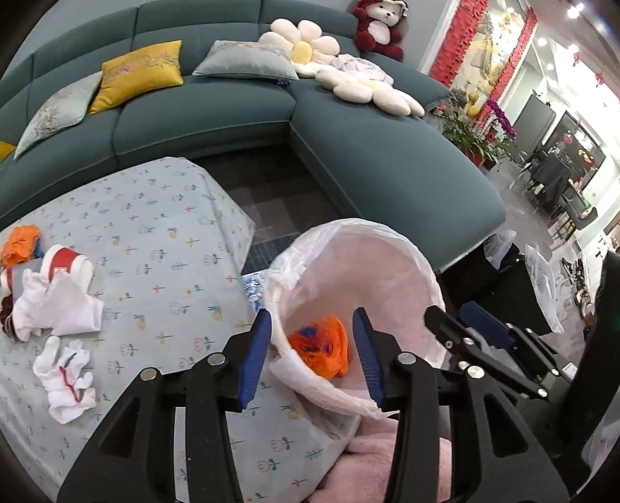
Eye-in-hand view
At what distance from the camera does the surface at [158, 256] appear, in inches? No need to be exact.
11 inches
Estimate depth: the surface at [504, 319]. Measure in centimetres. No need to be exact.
67 centimetres
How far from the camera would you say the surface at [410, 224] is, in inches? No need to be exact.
21 inches
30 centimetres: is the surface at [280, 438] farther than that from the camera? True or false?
false
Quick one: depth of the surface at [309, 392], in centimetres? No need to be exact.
20 centimetres
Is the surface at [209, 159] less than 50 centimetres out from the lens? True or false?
false
